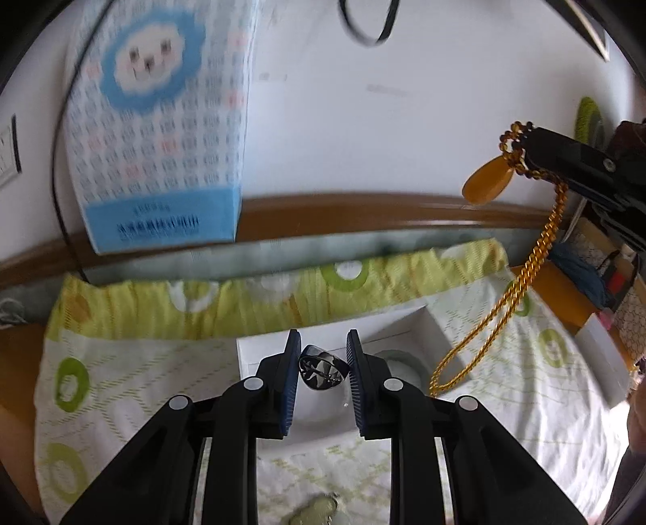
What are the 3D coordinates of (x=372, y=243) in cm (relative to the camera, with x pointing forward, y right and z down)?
(34.7, 6.9, -4.5)

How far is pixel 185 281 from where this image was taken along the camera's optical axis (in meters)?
0.270

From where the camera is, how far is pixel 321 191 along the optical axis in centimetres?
27.7

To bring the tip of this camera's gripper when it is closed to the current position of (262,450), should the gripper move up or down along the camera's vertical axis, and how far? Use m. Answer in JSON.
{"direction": "down", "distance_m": 0.079}

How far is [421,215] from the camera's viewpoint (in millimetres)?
298

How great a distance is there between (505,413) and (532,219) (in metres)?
0.422

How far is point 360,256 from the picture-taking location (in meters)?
0.350

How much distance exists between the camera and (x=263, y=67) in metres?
0.169

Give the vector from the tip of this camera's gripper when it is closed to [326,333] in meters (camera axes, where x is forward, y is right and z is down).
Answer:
(0.085, 0.002, 0.017)

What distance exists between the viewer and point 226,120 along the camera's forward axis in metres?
0.134

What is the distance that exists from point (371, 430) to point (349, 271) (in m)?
0.254

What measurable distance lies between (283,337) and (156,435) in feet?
0.507

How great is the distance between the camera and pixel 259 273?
313 millimetres

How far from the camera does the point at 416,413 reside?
0.206ft

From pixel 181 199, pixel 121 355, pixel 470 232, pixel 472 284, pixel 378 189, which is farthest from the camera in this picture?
pixel 470 232

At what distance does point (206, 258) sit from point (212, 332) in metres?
0.092

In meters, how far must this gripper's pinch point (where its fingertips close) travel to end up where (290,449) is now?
0.084

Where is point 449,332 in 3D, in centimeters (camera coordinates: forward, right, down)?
(26.8, 15.3, 7.1)

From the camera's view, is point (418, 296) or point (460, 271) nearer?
point (418, 296)

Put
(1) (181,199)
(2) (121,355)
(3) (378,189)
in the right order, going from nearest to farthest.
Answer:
(1) (181,199), (2) (121,355), (3) (378,189)

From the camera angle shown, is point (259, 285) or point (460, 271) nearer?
point (259, 285)

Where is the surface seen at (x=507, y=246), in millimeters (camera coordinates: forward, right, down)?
(439, 407, -63)

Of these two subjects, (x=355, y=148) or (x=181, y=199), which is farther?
(x=355, y=148)

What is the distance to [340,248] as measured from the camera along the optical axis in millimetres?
335

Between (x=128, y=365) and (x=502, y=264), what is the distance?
21.43 inches

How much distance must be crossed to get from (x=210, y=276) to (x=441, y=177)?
34.3 centimetres

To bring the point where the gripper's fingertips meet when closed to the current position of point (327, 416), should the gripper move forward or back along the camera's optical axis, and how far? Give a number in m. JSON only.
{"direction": "forward", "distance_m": 0.059}
